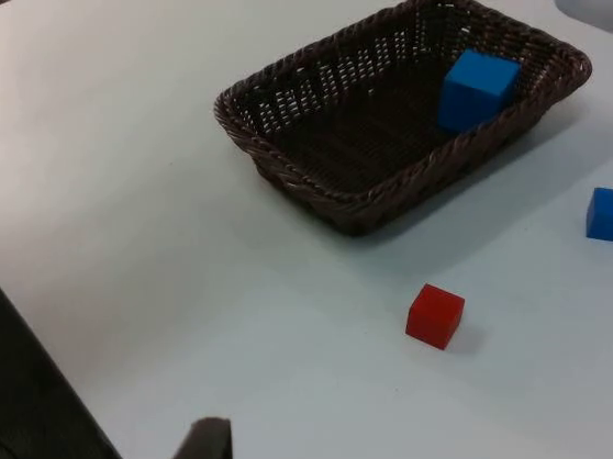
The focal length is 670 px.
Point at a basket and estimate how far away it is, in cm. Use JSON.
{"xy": [338, 203], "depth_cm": 48.2}
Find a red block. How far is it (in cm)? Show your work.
Position in the image: (435, 316)
Endpoints: (422, 342), (445, 291)
Span in the image = √((445 − 422)² + (342 − 291)²) = 56 px
Physical span ≈ 4.0 cm
Depth = focal length × physical span / span in the image = 670 × 4.0 / 56 = 47.9 cm
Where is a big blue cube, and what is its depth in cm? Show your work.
Position in the image: (478, 90)
Endpoints: (442, 83), (503, 103)
Span in the image = √((503 − 442)² + (103 − 83)²) = 64 px
Physical span ≈ 5.4 cm
Depth = focal length × physical span / span in the image = 670 × 5.4 / 64 = 56.5 cm
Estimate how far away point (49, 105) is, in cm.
70.1
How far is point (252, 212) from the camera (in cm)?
57.2
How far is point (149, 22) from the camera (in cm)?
80.3
